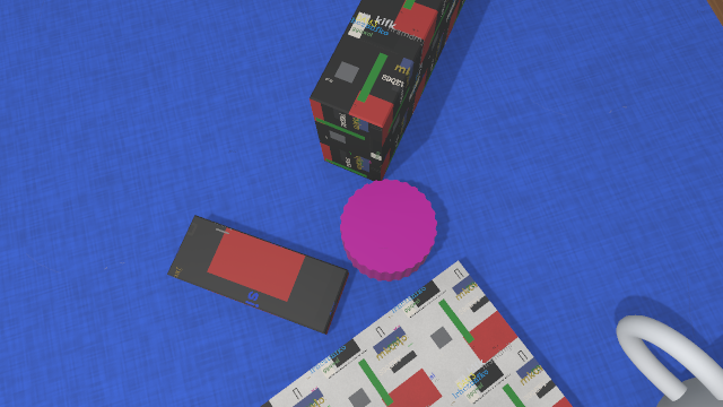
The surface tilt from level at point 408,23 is 0°.
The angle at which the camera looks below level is 73°.
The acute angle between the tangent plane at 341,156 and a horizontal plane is 90°.
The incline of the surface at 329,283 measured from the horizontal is 0°.
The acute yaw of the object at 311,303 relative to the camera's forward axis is 66°.
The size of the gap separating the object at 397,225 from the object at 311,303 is 5 millimeters.
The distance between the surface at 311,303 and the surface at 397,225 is 60 millimeters.
